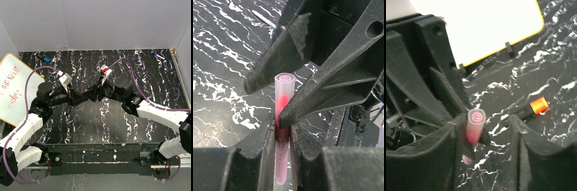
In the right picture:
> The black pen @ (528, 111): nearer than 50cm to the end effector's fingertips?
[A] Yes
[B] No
[A] Yes
